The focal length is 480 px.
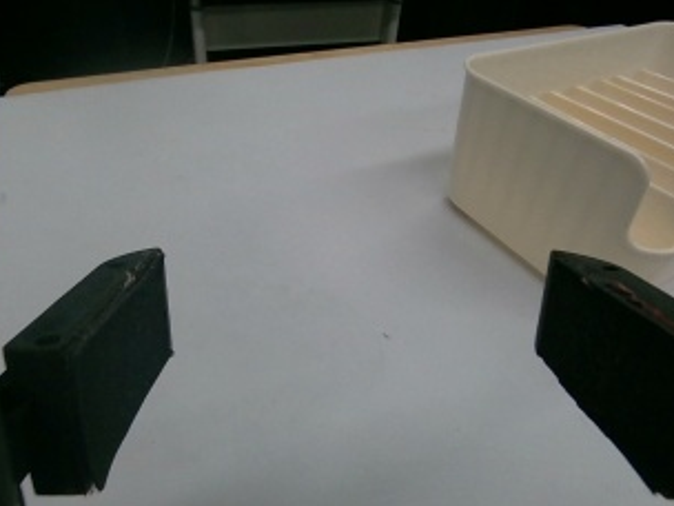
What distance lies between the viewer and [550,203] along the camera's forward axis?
0.254 metres

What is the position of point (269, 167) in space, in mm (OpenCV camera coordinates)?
(-50, -62, 348)

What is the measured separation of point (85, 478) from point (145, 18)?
189.7cm

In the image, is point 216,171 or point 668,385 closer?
point 668,385

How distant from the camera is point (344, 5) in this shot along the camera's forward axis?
1789 mm

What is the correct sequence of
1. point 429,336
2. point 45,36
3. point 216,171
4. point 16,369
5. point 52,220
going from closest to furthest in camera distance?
point 16,369
point 429,336
point 52,220
point 216,171
point 45,36

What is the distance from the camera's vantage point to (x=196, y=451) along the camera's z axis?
7.36 inches

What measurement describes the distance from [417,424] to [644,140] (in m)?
0.216

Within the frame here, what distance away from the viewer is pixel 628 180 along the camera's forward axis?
8.45 inches

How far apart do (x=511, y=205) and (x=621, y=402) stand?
21.0cm

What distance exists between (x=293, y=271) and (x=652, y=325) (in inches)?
8.15

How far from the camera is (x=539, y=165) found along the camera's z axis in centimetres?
25.1

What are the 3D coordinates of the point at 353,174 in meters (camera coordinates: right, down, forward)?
(0.011, -0.057, 0.351)

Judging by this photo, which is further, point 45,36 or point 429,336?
point 45,36

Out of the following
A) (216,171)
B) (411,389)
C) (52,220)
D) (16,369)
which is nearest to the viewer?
(16,369)

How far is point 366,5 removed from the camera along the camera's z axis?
1826 millimetres

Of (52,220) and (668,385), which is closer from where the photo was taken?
(668,385)

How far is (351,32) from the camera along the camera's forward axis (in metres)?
1.861

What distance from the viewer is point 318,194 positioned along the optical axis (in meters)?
0.327

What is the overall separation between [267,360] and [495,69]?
8.58 inches

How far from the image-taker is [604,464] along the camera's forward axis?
20.0 centimetres

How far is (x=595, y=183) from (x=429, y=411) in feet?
0.426

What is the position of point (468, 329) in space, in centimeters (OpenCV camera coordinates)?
(6.6, 3.9, 24.9)
